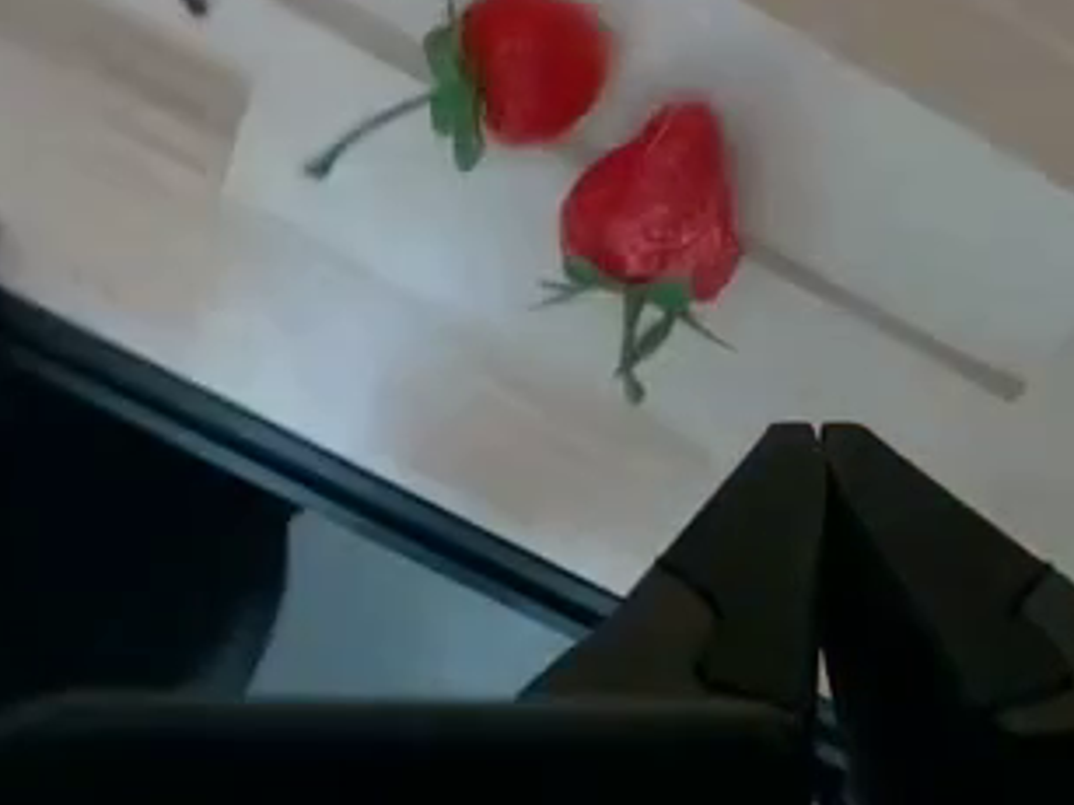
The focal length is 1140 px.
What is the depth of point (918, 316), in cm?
21.8
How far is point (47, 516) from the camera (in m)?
0.288
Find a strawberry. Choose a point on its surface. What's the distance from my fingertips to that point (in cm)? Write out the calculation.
Where the fingertips would meet: at (822, 470), depth ≈ 10.9 cm
Strawberry: at (652, 236), depth ≈ 18.7 cm
Ahead = object depth - fingertip depth = 18.7 - 10.9 = 7.8 cm
Right of the fingertips ≈ -2.0 cm
Down from the fingertips ≈ -2.5 cm
Distance = √(ahead² + right² + down²) = √(7.8² + (-2.0)² + (-2.5)²) = 8.4 cm
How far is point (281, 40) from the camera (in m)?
0.209
